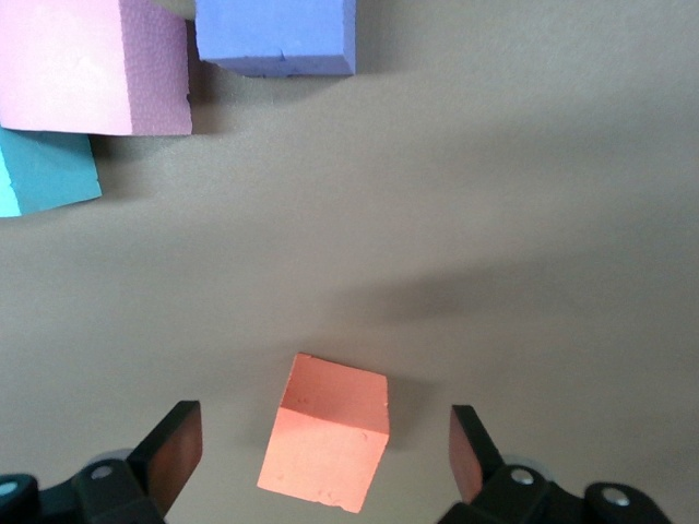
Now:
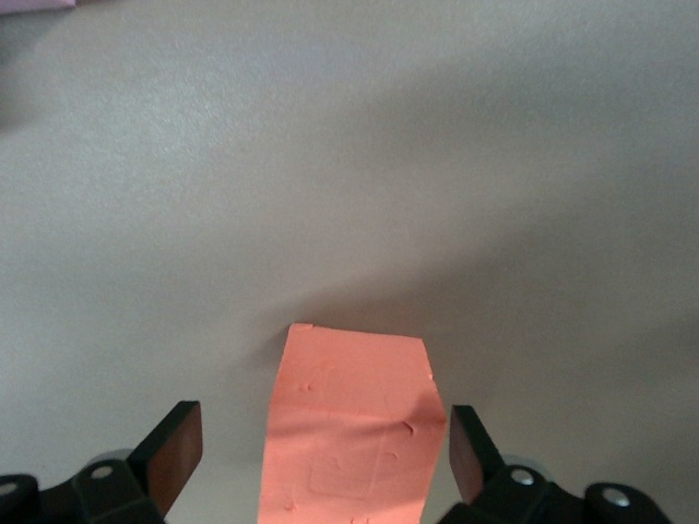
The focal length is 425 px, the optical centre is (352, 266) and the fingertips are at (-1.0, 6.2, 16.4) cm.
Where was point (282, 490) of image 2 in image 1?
[277, 467]
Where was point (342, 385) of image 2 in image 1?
[326, 402]
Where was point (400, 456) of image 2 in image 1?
[356, 454]
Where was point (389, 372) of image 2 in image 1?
[359, 397]
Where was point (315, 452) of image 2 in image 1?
[302, 444]
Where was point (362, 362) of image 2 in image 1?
[342, 388]
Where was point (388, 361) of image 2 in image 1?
[359, 389]
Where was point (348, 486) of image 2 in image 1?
[321, 469]
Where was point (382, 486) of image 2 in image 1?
[343, 472]
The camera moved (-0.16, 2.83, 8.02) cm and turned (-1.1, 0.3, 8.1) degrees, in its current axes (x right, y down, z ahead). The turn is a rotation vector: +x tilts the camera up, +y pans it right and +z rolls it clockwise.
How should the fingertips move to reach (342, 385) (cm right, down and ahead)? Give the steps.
Match in image 1: (326, 402)
Lens distortion: small
With the camera's turn undone = (326, 402) rotated by (1.1, -0.3, -8.1) degrees = (343, 396)
Shift in y = 396 - 385 = 11 px
Pixels from centre = 396 - 266 = 130 px
Depth = (focal length × move down - pixels from centre × move ahead) / shift = (425 × 2.83 - 130 × 8.02) / 11 = (1202.75 - 1042.6) / 11 = 160.15 / 11 = 14.6 cm
Right of the camera = (x - centre x) × depth / focal length = (342 - 352) × 14.6 / 425 = -0.3 cm
Down from the camera = (y - centre y) × depth / focal length = (385 - 266) × 14.6 / 425 = 4.1 cm
From the fingertips = (right, down, depth) - fingertips = (-0.3, 4.1, 14.6) - (-1.0, 6.2, 16.4) = (0.7, -2.1, -1.8) cm
Would closing now pinch that exact spot? no
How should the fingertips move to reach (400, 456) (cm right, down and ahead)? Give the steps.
Match in image 1: (356, 454)
Lens distortion: small
With the camera's turn undone = (356, 454) rotated by (1.1, -0.3, -8.1) degrees = (379, 442)
Shift in x = 379 - 400 = -21 px
Pixels from centre = 379 - 352 = 27 px
Depth = (focal length × move right - pixels from centre × move ahead) / shift = (425 × (-0.16) - 27 × 8.02) / (-21) = (-68 - 216.54) / (-21) = -284.54 / (-21) = 13.5 cm
Right of the camera = (x - centre x) × depth / focal length = (400 - 352) × 13.5 / 425 = 1.5 cm
Down from the camera = (y - centre y) × depth / focal length = (456 - 266) × 13.5 / 425 = 6.0 cm
From the fingertips = (right, down, depth) - fingertips = (1.5, 6.0, 13.5) - (-1.0, 6.2, 16.4) = (2.5, -0.2, -2.9) cm
Would closing now pinch that exact spot? maybe
